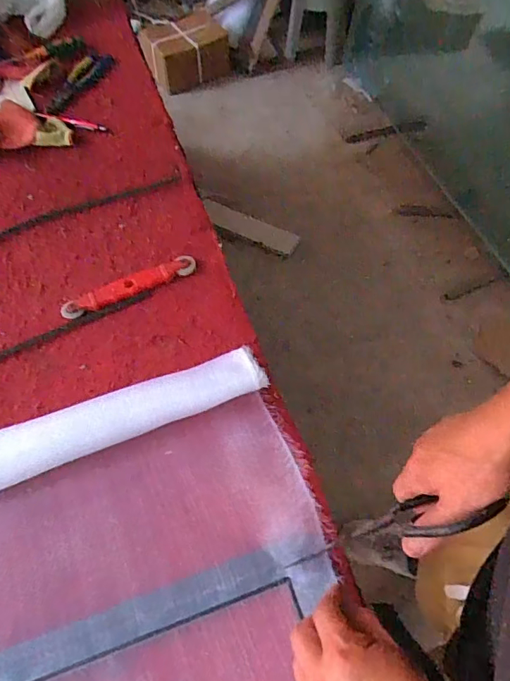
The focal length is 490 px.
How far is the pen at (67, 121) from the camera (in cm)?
88.5
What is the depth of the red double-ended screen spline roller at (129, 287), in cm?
69.0
